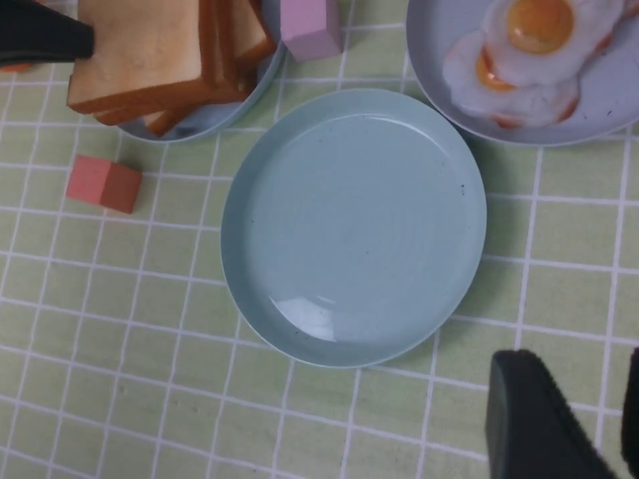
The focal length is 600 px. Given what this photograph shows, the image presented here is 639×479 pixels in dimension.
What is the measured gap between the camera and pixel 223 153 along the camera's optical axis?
18.49 inches

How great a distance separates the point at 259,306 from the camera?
0.423 metres

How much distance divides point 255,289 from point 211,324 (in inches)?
1.80

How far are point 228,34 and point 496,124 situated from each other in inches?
7.82

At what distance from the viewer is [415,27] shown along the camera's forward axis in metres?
0.410

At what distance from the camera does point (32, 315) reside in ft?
1.694

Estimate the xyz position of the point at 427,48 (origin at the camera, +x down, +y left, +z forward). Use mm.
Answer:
(-129, -73, 410)

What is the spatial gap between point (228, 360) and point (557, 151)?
261 millimetres

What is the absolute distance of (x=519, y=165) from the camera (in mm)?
375

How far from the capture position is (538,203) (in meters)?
0.366

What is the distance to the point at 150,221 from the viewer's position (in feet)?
1.594

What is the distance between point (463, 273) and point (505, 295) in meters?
0.028

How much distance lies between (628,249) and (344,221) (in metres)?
0.177

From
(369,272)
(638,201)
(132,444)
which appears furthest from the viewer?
(132,444)

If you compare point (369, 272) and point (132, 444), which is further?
point (132, 444)

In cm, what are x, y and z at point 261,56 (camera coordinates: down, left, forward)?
(-13.2, 4.2, 44.0)

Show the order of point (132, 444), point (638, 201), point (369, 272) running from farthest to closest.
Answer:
point (132, 444) → point (369, 272) → point (638, 201)

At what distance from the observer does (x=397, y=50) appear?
1.399 ft

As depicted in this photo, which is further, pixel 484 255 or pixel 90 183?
pixel 90 183

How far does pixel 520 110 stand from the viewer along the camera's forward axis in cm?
37.3

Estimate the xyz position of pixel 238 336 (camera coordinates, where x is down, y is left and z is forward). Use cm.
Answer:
(6.9, 5.8, 43.3)

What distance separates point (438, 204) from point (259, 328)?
14.5cm

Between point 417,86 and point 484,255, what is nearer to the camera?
point 484,255
